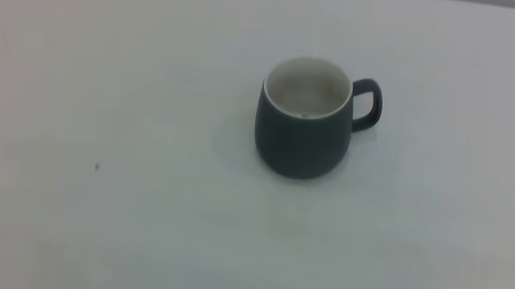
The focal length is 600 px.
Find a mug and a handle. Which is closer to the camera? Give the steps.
Mug: at (304, 122), depth ≈ 51.5 cm
Handle: at (367, 86), depth ≈ 59.9 cm
Comparison: 51.5 < 59.9
Closer: mug
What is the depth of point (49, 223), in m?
0.56
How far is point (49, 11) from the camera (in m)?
0.71
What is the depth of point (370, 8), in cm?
69.9
